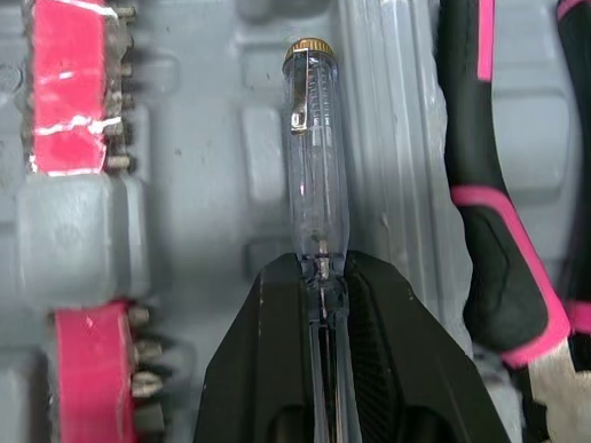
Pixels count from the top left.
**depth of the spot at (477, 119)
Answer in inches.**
Close to 4.3 in.

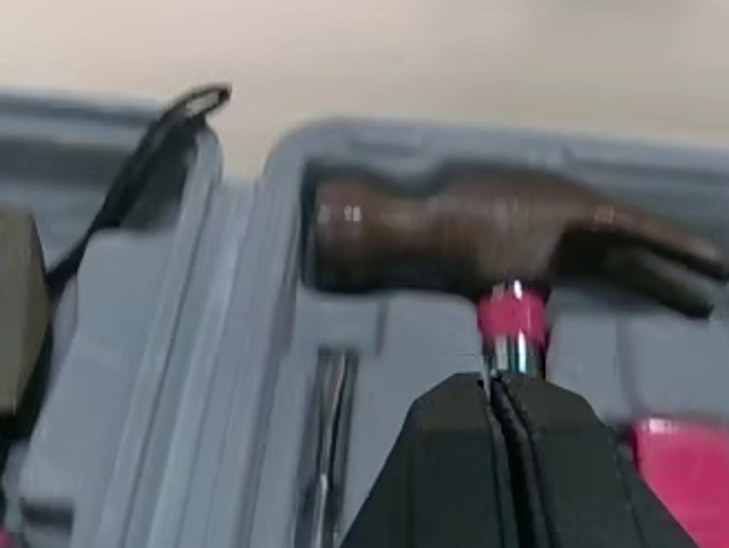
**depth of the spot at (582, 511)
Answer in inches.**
Close to 2.6 in.

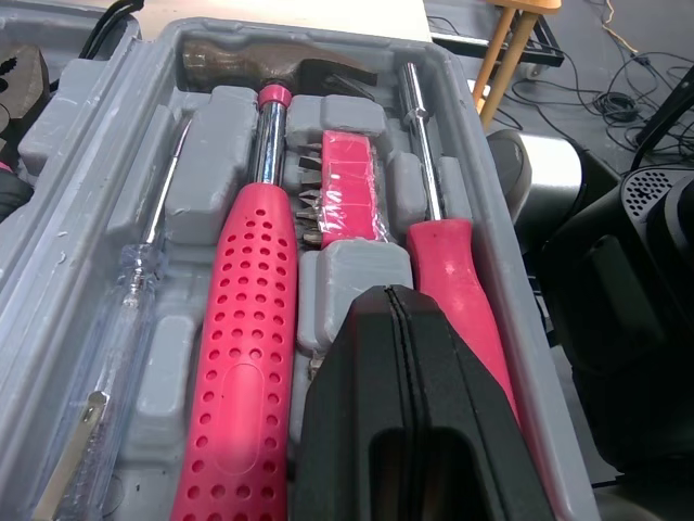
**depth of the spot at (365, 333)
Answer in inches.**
Close to 2.8 in.

